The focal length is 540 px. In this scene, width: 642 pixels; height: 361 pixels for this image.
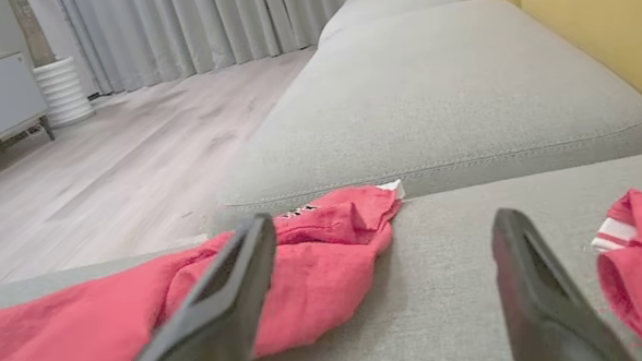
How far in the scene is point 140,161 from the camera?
2.156 meters

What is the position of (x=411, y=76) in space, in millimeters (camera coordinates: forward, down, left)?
(794, -154, -135)

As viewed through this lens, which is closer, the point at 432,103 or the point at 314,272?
the point at 314,272

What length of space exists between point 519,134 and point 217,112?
7.069 feet

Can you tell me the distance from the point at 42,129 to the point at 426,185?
3.169 metres

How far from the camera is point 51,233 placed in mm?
1708

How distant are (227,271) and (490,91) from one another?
0.617 metres

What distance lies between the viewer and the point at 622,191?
35.6 cm

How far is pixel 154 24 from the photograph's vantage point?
374.4cm

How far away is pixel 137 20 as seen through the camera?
374.3 cm

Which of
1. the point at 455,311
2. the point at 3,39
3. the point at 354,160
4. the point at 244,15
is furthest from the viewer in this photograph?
the point at 244,15

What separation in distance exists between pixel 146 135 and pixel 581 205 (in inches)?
94.60

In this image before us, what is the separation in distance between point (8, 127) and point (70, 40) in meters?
1.258

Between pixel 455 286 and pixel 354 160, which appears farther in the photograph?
pixel 354 160

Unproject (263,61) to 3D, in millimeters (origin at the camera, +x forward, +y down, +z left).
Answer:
(3552, -770, 363)

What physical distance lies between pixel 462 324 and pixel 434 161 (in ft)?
1.097

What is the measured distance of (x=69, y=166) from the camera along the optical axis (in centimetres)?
240.9

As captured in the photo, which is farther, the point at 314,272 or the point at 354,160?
the point at 354,160

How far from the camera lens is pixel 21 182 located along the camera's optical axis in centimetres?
234.7

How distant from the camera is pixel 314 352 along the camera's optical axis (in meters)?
0.278

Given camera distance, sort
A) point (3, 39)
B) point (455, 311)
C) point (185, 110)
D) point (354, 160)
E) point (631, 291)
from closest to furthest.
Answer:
point (631, 291) < point (455, 311) < point (354, 160) < point (185, 110) < point (3, 39)

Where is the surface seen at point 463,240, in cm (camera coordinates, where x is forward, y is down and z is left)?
(34.2, 3.9, -9.3)

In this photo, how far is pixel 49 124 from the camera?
3179 millimetres
